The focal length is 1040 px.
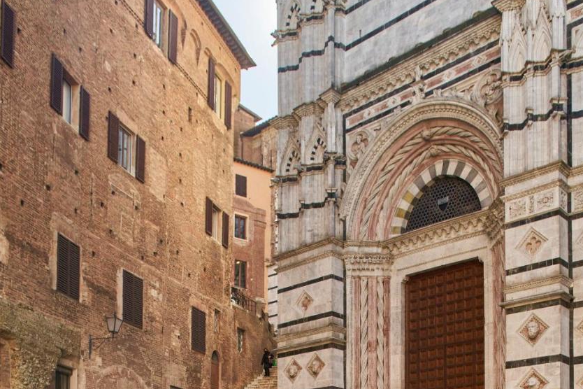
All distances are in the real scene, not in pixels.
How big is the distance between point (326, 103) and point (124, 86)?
7421 mm

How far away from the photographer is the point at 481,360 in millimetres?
18062

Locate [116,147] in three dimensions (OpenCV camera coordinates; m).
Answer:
(-4.31, -1.15, 25.80)

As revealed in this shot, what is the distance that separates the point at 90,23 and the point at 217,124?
1009 centimetres

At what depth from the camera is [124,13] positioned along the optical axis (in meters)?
27.1

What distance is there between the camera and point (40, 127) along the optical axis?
21.8 meters

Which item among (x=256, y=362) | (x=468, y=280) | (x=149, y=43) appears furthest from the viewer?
(x=256, y=362)

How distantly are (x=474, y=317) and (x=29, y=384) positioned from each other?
8609 millimetres

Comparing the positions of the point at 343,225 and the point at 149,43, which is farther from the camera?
the point at 149,43

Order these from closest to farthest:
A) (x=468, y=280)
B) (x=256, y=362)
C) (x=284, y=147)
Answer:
(x=468, y=280)
(x=284, y=147)
(x=256, y=362)

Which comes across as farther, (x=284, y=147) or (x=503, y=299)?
(x=284, y=147)

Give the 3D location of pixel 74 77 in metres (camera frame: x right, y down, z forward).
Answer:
(-4.94, -2.66, 23.84)

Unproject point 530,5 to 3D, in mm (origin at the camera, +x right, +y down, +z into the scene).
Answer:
(3955, -3113, 17158)

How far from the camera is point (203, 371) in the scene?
30.6 m

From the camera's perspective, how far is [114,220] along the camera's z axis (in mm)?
25294

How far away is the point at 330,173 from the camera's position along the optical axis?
67.9 feet

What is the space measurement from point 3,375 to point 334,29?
9.48 metres

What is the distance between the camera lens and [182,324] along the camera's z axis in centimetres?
2924

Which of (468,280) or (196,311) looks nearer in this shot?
(468,280)

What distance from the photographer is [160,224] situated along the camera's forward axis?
28233 millimetres

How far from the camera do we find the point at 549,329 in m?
15.7

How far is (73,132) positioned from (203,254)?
29.6 ft

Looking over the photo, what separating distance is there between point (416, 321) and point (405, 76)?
4.67m
